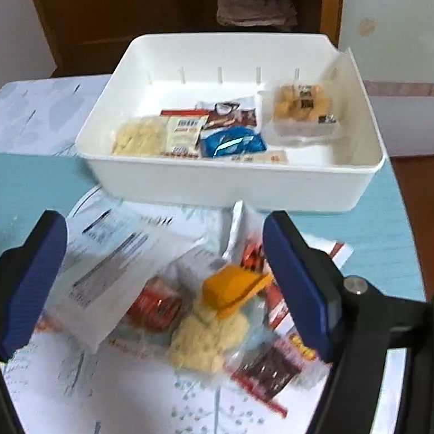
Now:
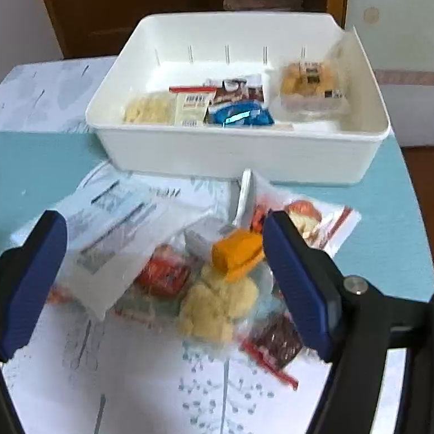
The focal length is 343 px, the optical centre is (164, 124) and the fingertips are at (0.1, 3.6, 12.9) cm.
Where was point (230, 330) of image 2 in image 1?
[221, 362]
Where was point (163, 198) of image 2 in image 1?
[154, 227]
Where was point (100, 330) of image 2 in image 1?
[93, 360]
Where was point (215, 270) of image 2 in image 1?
[206, 305]
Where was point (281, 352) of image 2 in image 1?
[271, 382]
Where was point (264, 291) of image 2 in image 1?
[255, 323]
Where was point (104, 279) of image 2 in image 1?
[97, 311]
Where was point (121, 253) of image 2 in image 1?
[113, 286]
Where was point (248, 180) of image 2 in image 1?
[240, 213]
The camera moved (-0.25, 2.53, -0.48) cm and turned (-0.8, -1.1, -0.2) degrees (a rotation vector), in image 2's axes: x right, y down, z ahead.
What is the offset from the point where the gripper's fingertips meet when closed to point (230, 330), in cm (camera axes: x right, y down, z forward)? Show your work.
In image 1: (221, 362)
Lens distortion: too large to triangulate
Estimated depth ≈ 22.8 cm
Right of the camera ≈ 5.2 cm
Down from the camera ≈ 16.0 cm
Offset = (right, down, depth) − fingertips = (5.2, 16.0, 22.8) − (0.1, 3.6, 12.9) = (5.1, 12.4, 9.9) cm
If I closed now, would that point be between the fingertips? no
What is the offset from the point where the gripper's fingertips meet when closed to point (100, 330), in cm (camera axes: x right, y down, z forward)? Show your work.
In image 1: (93, 360)
Lens distortion: too large to triangulate
Estimated depth ≈ 26.7 cm
Right of the camera ≈ -5.8 cm
Down from the camera ≈ 18.6 cm
Offset = (right, down, depth) − fingertips = (-5.8, 18.6, 26.7) − (0.1, 3.6, 12.9) = (-5.9, 15.0, 13.8) cm
If I closed now, would that point be between the fingertips? no
